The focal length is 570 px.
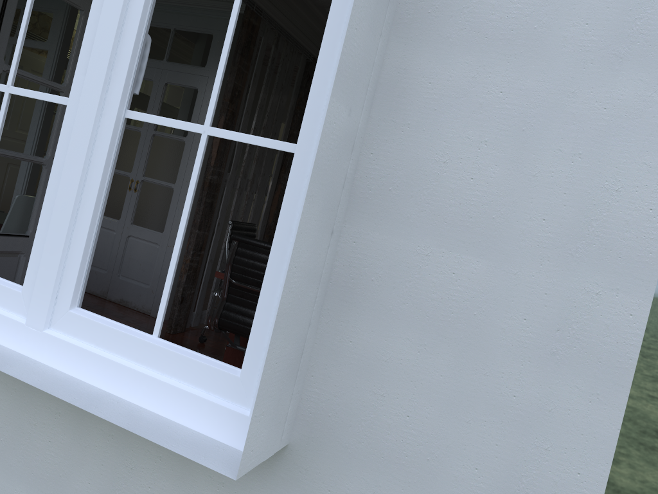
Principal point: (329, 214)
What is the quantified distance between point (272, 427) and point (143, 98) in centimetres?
458

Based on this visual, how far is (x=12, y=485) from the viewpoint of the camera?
5.70 ft

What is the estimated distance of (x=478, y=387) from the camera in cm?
128

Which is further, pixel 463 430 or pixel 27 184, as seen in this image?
pixel 27 184

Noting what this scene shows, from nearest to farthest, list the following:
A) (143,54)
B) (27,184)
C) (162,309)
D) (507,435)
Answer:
(507,435) → (162,309) → (143,54) → (27,184)

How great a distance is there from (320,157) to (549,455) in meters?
0.81

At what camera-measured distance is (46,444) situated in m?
1.70

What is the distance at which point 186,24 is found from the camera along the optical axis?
516 centimetres

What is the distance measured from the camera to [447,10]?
138 cm

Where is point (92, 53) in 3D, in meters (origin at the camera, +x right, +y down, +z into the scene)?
(-0.66, -0.45, 1.59)

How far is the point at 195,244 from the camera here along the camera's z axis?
465 centimetres

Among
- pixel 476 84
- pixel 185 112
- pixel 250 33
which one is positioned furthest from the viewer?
pixel 185 112

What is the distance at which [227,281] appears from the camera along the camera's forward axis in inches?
133

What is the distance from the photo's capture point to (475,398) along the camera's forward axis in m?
1.28

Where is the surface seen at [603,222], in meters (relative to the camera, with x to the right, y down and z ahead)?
(0.59, 0.02, 1.22)

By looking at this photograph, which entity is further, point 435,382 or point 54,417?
point 54,417

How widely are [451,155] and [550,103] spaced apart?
0.81ft

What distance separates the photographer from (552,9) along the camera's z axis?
50.9 inches

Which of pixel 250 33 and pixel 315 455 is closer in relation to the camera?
pixel 315 455

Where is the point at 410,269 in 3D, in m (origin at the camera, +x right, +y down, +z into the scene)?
(0.20, 0.13, 1.36)

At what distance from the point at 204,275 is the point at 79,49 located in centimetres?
226

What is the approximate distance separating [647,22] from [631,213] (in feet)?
1.35

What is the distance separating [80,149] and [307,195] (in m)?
0.76
